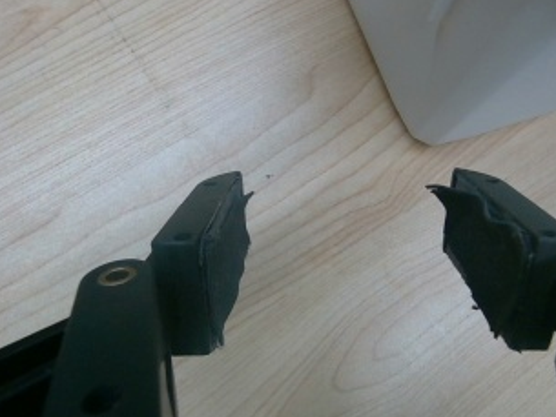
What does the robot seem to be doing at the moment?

It is holding its gripper open and empty over the surface, but the exact task isn't clear.

Let me know the depth of the point at (518, 55).

114 mm from the camera.

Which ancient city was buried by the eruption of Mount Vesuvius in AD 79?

Pompeii

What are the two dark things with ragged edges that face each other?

The gripper's jaws

Which one is farther, camera-wise: pixel (491, 272) or pixel (383, 179)?

Pixel (383, 179) is the farther one.

Is pixel (39, 30) less than 100 mm away from where the picture was taken?

no

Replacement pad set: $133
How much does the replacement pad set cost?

$133

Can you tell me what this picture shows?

It shows the two dark jaws of an open gripper, with worn and torn pads, over a light wood-grain surface, with part of a smooth grey-white object at the top right.

